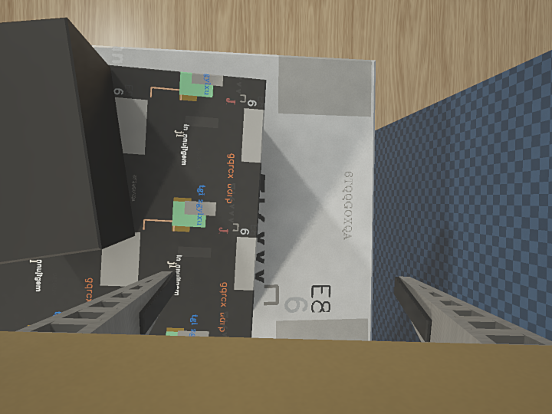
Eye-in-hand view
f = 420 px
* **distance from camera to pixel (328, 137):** 0.330 metres
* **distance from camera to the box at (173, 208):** 0.219 metres
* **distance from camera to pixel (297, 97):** 0.326 metres
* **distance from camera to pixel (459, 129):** 0.467 metres
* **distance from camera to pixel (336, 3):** 1.286 metres
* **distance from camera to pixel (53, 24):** 0.153 metres
